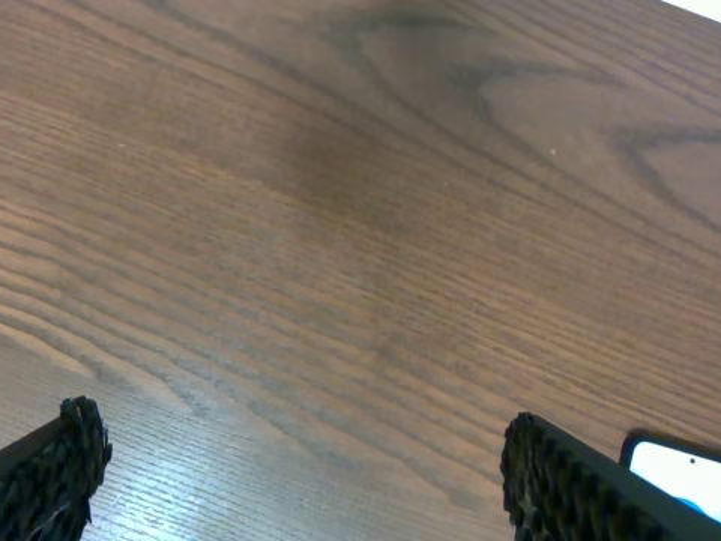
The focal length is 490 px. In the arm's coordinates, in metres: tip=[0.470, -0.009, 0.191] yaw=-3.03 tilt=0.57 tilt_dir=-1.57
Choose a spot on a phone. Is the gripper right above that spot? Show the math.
Phone: pixel (702, 475)
Going straight down, the gripper lands at: (278, 365)
Error right in the picture ~ 0.252 m
Error up in the picture ~ -0.062 m
Picture right, in the arm's axes = (cos(yaw), sin(yaw)) = (cos(-3.03), sin(-3.03)) = (-0.994, -0.111)
Picture up, in the arm's axes = (-sin(yaw), cos(yaw)) = (0.111, -0.994)
Move = error right * picture right + error up * picture up = 0.252 * (-0.994, -0.111) + (-0.062) * (0.111, -0.994) = (-0.257, 0.034) m
Target = tip + move = (0.470, -0.009) + (-0.257, 0.034) = (0.213, 0.025) m
Distance to move = sqrt((-0.257)**2 + 0.034**2) = 0.259 m
Lined up (within 0.02 m)? 0.259 >= 0.02, so no
